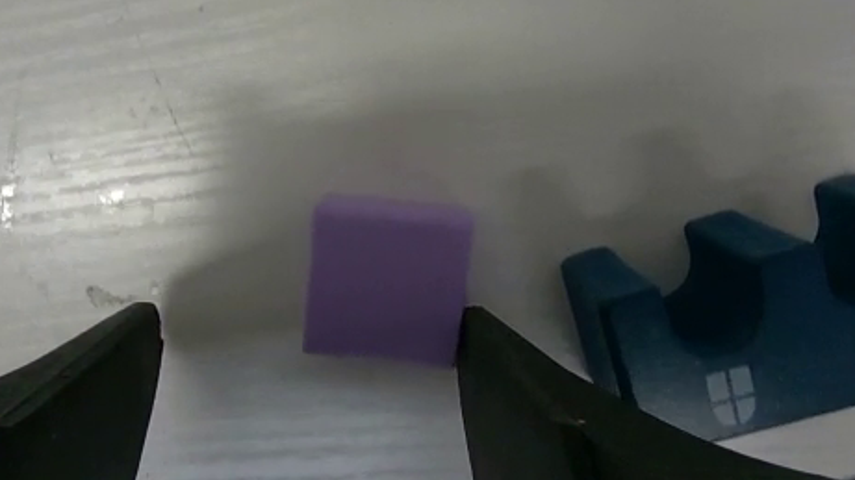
Prompt: If the light-purple block near (388, 271) and the dark blue notched block near (785, 328) were packed in a box in reverse order from how the photo shows them, which side would the dark blue notched block near (785, 328) be on, left or right? Answer in JSON.
Response: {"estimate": "left"}

Prompt: Looking from the camera, where would a wedge on the dark blue notched block near (785, 328) stop it from drifting sideways into the light-purple block near (388, 271), right or left? Answer in JSON.
Response: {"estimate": "left"}

